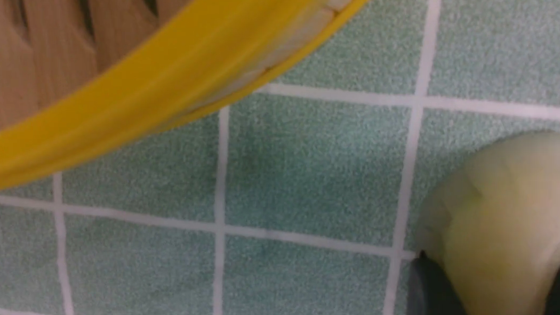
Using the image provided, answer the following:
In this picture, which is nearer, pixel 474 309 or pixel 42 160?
pixel 42 160

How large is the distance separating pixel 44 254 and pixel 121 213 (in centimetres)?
3.2

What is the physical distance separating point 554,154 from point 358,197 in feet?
0.153

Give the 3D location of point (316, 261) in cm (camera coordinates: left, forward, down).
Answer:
(-1.0, 13.3, 2.9)

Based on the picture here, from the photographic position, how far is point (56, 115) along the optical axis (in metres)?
0.067

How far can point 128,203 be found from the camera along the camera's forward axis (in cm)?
14.2

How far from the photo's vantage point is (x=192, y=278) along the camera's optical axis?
0.470 feet

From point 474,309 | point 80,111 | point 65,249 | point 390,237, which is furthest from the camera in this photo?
point 65,249

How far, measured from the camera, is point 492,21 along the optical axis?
110 mm

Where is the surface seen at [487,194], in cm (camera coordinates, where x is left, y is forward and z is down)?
(-4.7, 10.9, 0.9)

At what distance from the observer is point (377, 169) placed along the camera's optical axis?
0.123 metres

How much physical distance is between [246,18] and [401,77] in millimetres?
68

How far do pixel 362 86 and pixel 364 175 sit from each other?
23 millimetres

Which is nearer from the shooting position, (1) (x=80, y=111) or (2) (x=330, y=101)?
(1) (x=80, y=111)

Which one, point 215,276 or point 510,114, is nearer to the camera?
point 510,114

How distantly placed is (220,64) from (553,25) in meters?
0.084

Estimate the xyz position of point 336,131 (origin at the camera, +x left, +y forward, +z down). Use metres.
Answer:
(-0.014, 0.123, -0.007)

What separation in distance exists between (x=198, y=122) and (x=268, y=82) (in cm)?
2.3

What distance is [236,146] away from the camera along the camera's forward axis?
0.130m

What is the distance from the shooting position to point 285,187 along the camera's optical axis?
13.0cm

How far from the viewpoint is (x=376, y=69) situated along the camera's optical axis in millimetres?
117

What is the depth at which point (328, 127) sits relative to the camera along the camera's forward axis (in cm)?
12.3

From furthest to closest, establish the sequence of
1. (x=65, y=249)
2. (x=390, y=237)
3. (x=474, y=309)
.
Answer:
(x=65, y=249) > (x=390, y=237) > (x=474, y=309)
